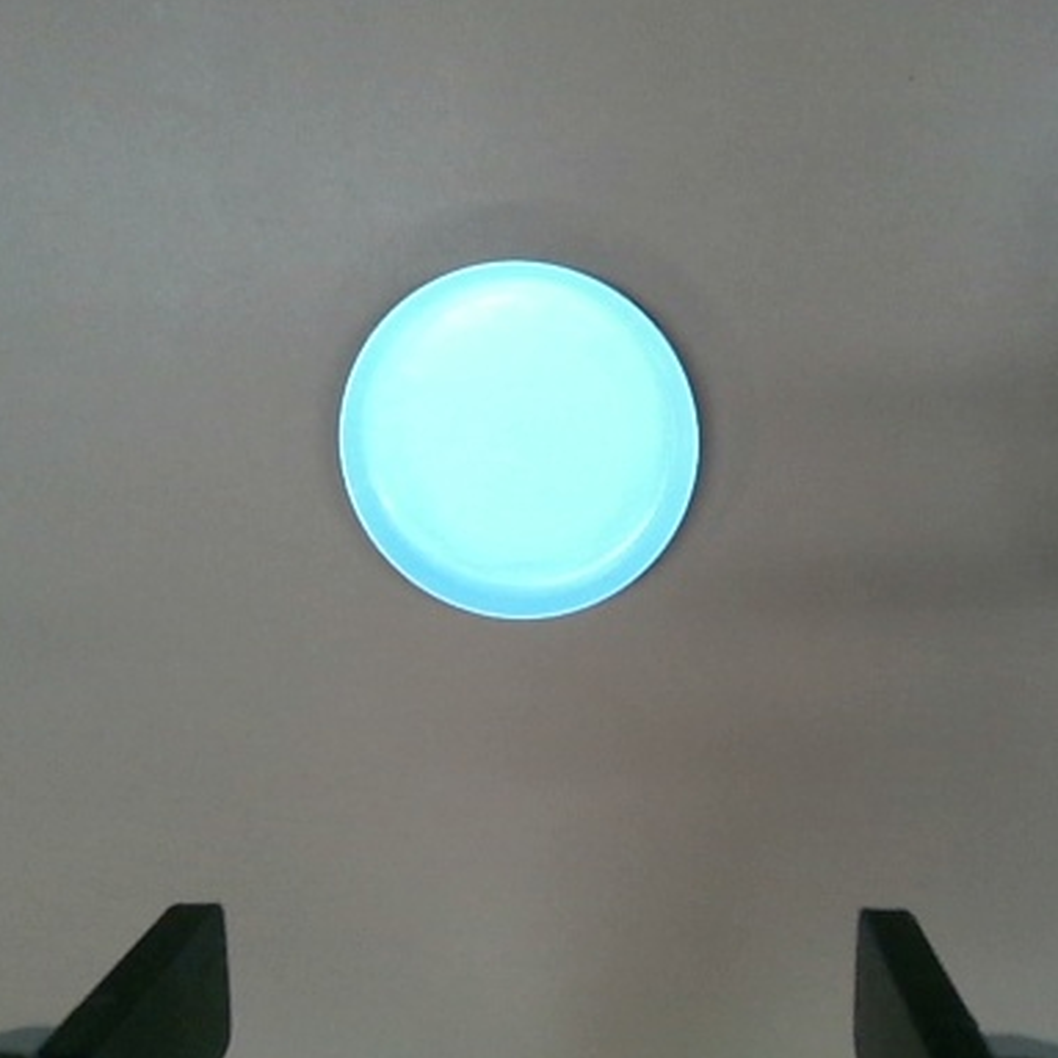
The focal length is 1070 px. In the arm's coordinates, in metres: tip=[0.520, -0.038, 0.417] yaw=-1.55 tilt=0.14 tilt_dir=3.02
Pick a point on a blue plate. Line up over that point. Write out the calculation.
Blue plate: at (517, 407)
Spot straight below the gripper: (604, 505)
Gap right in the image ≈ -0.045 m
Gap up in the image ≈ 0.053 m
Image right, in the arm's axes = (cos(yaw), sin(yaw)) = (cos(-1.55), sin(-1.55)) = (0.021, -1.000)
Image up, in the arm's axes = (-sin(yaw), cos(yaw)) = (1.000, 0.021)
Move = gap right × image right + gap up × image up = -0.045 × (0.021, -1.000) + 0.053 × (1.000, 0.021) = (0.052, 0.046) m
Goal = tip + move = (0.520, -0.038) + (0.052, 0.046) = (0.572, 0.008) m
Length of the move = √(0.052² + 0.046²) = 0.069 m
Already lined up (within 0.02 m)? 0.069 ≥ 0.02, so no
